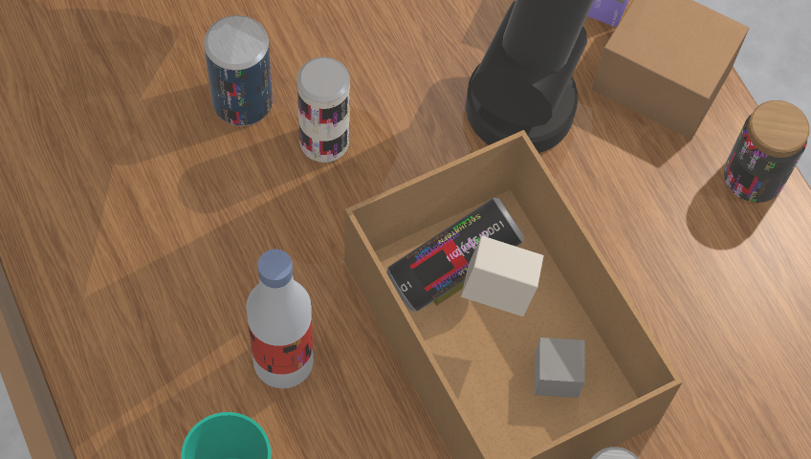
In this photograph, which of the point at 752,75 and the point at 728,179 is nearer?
the point at 728,179

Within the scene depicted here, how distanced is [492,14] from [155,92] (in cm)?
38.8

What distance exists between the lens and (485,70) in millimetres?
1561

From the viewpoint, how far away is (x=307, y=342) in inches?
57.73

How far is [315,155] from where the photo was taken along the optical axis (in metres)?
1.634

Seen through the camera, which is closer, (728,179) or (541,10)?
(541,10)

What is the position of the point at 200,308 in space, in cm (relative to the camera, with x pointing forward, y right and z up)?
(157.0, -20.9, -8.1)

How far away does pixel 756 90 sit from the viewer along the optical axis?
8.736 feet

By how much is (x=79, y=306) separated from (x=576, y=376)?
50.6cm

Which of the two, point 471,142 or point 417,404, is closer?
point 417,404

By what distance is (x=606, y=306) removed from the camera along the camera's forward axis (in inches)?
59.67

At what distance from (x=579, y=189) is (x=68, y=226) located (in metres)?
0.541

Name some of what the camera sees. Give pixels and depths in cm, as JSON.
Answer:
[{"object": "can", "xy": [239, 70], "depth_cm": 156.0}, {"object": "bottle", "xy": [279, 323], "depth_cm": 140.0}]

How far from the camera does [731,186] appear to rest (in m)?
1.644

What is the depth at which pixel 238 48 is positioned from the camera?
156.5 cm

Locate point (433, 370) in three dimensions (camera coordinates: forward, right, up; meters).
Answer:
(1.429, 0.026, -0.131)

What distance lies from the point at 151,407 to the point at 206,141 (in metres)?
0.305

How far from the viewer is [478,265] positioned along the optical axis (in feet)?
4.739
